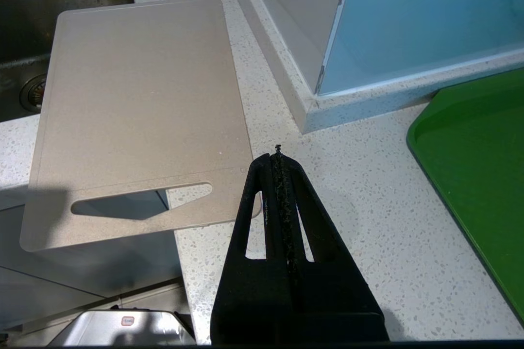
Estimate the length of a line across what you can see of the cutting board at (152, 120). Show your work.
True size ~ 24.8 cm
Edge pixels: (37, 132), (244, 111)
Size in the image = sqrt((244 - 37)**2 + (132 - 111)**2) = 208 px
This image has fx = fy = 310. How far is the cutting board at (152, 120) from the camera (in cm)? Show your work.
Distance from the camera = focal length * true size / size in the image = 310 * 24.8 / 208 = 37.0 cm
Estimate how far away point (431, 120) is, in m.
0.353
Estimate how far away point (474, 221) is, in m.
0.312
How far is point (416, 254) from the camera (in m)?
0.297
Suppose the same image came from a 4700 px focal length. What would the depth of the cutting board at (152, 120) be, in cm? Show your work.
Distance from the camera = focal length * true size / size in the image = 4700 * 24.8 / 208 = 560.4 cm
